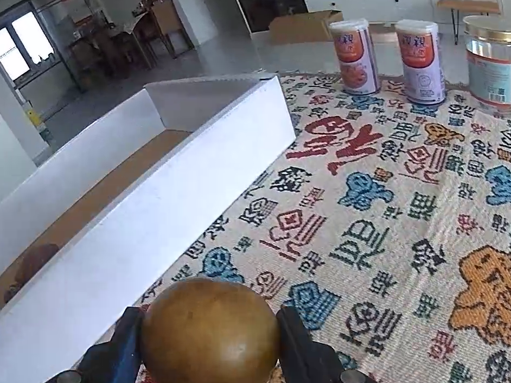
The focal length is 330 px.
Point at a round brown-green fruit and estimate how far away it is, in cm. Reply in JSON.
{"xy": [208, 334], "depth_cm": 9.3}
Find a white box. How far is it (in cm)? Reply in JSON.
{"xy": [237, 119], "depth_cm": 36.4}
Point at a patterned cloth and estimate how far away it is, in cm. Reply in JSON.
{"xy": [454, 246], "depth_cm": 23.2}
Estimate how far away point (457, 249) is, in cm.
22.9
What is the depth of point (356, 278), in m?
0.259
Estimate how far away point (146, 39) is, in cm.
392.8
